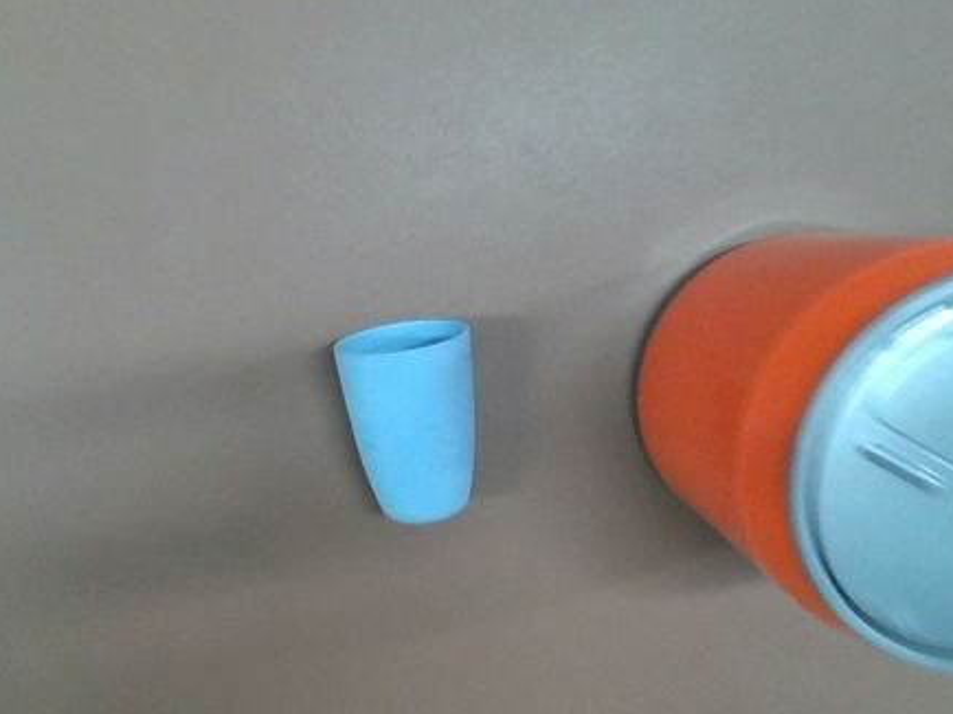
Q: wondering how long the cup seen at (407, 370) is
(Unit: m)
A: 0.117
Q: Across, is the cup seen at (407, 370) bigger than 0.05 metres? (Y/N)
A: Y
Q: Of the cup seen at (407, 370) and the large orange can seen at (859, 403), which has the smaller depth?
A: large orange can
